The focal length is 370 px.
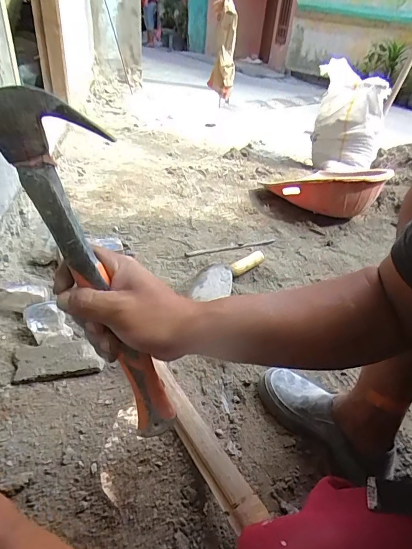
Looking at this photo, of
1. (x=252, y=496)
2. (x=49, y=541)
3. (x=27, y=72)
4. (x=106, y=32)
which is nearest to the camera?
(x=49, y=541)

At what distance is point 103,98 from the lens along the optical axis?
93.93 inches

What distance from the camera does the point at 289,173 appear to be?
160.9cm

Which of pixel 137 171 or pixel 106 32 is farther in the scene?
pixel 106 32

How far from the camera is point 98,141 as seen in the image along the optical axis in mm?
1568

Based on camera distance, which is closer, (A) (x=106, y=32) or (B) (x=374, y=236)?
(B) (x=374, y=236)

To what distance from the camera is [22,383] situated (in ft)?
1.984

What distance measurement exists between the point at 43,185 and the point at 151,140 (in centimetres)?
159.2

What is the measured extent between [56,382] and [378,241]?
109.4 centimetres

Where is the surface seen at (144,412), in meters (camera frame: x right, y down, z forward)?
(-0.062, 0.140, 0.372)

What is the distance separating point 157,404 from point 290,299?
17.0 centimetres

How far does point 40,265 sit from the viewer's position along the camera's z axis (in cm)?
88.0

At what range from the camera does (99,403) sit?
0.576 m

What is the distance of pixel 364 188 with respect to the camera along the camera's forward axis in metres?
1.221

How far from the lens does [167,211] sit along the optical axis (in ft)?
3.943

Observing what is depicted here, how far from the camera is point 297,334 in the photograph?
346 mm

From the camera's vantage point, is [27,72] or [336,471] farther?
[27,72]

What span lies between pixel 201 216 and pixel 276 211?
285 millimetres

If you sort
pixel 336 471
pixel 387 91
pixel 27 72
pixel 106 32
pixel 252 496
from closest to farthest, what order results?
1. pixel 252 496
2. pixel 336 471
3. pixel 387 91
4. pixel 27 72
5. pixel 106 32

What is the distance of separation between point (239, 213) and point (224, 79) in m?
1.666

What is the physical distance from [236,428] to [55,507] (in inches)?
12.09

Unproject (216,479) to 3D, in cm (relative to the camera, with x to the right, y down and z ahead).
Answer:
(1.3, 25.3, 44.2)

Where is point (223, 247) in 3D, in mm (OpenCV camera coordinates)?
(51, -73, 1068)
